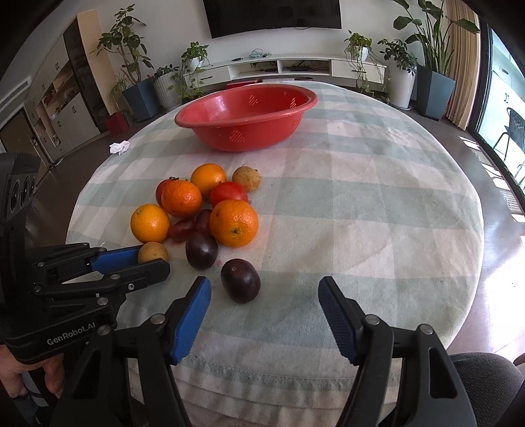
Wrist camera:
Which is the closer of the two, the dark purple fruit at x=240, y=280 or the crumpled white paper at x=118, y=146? The dark purple fruit.
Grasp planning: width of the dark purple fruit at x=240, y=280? It measures about 2.4 cm.
